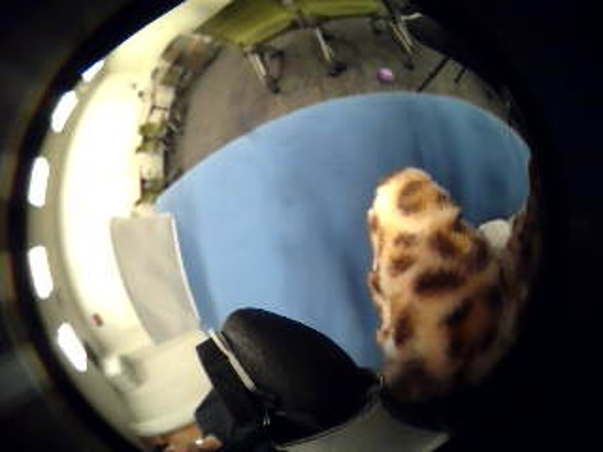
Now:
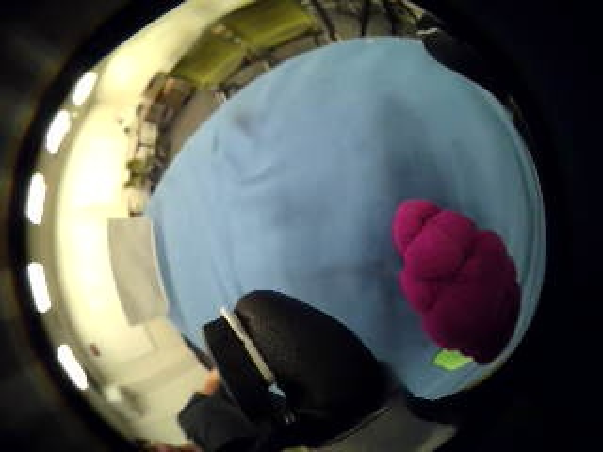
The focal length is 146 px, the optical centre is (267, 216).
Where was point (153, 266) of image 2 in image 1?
[184, 280]
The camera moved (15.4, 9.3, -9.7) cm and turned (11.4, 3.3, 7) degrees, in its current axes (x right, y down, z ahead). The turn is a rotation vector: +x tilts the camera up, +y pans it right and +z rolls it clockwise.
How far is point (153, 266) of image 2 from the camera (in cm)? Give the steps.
In image 1: (184, 280)
Lens distortion: too large to triangulate
Estimated depth ≈ 36.8 cm
